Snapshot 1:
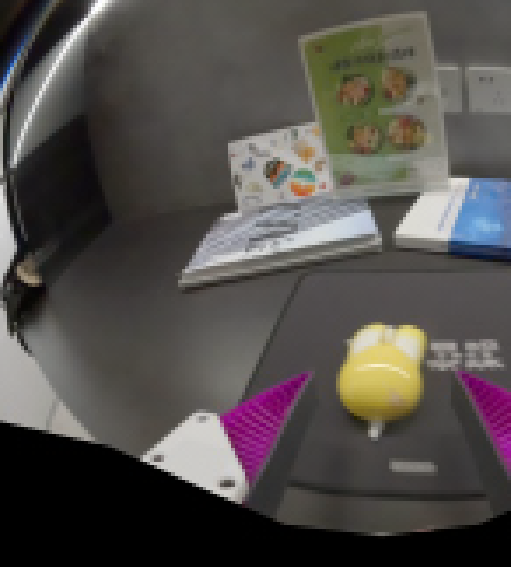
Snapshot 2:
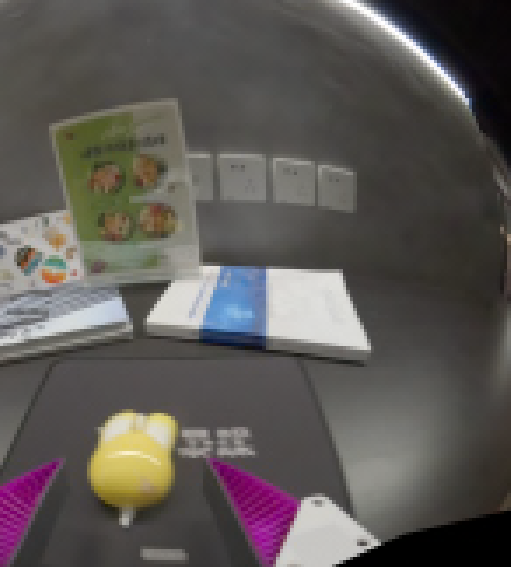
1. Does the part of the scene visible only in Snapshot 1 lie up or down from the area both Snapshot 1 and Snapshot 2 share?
down
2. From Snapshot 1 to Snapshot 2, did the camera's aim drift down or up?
up
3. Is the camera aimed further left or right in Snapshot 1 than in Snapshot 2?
left
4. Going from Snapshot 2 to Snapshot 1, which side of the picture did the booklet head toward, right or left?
right
